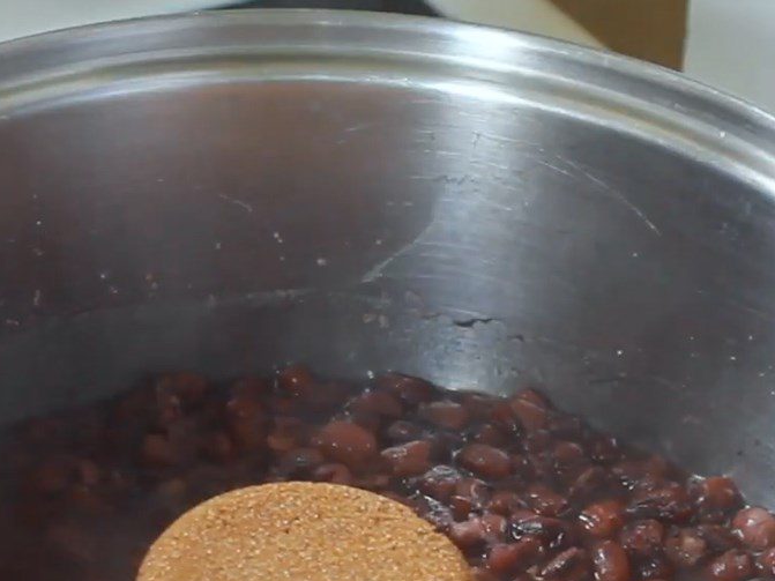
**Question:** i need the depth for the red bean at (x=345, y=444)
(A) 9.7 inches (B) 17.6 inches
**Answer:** B

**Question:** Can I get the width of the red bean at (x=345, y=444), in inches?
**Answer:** 0.3 inches.

